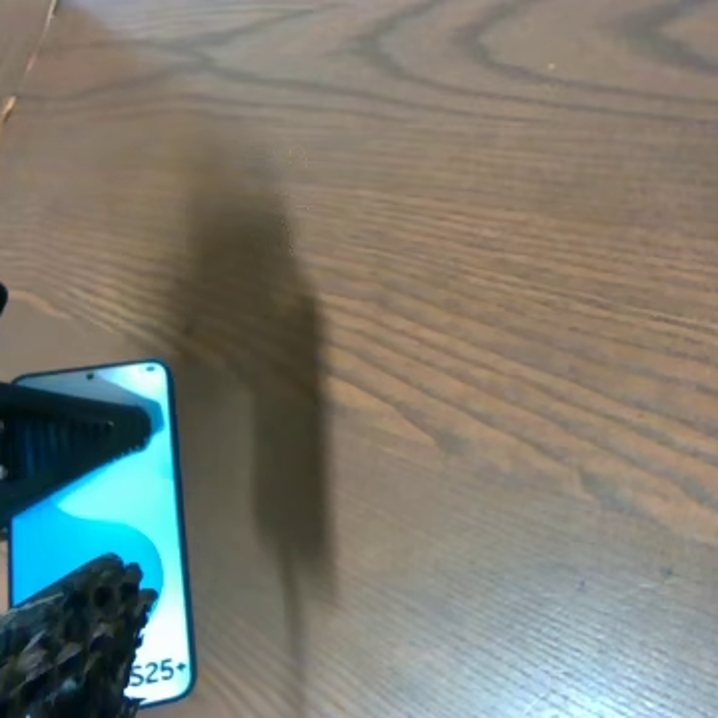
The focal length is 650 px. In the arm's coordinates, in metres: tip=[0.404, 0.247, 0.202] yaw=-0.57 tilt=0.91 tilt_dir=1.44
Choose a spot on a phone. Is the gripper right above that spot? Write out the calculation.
Phone: pixel (114, 515)
Where the gripper would land: (681, 602)
Gap right in the image ≈ -0.227 m
Gap up in the image ≈ 0.036 m
Image right, in the arm's axes = (cos(yaw), sin(yaw)) = (cos(-0.57), sin(-0.57)) = (0.842, -0.540)
Image up, in the arm's axes = (-sin(yaw), cos(yaw)) = (0.540, 0.842)
Move = gap right × image right + gap up × image up = -0.227 × (0.842, -0.540) + 0.036 × (0.540, 0.842) = (-0.172, 0.153) m
New position = tip + move = (0.404, 0.247) + (-0.172, 0.153) = (0.232, 0.400) m
Distance to move = √((-0.172)² + 0.153²) = 0.230 m
Lined up (within 0.02 m)? 0.230 ≥ 0.02, so no
